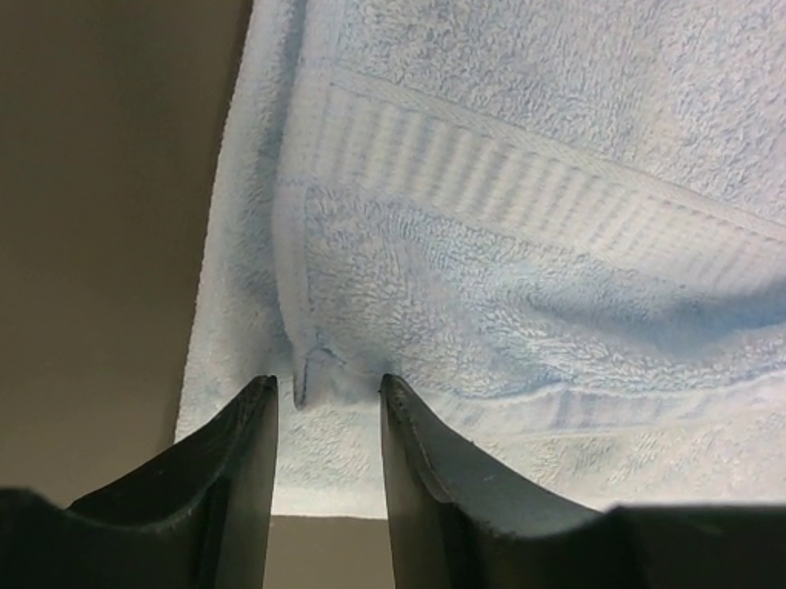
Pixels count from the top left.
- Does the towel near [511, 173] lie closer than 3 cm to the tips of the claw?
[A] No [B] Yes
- A
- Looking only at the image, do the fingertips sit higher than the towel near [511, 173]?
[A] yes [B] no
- B
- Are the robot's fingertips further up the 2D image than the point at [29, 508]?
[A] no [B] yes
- B
